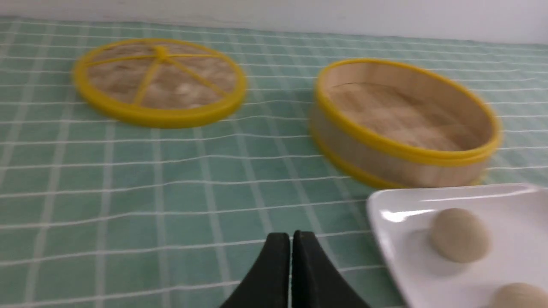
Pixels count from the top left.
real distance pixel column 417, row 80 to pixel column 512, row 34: 20.4 in.
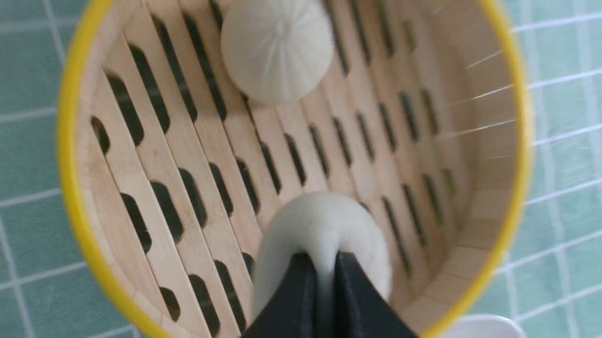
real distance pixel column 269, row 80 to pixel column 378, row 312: 5.4 in.
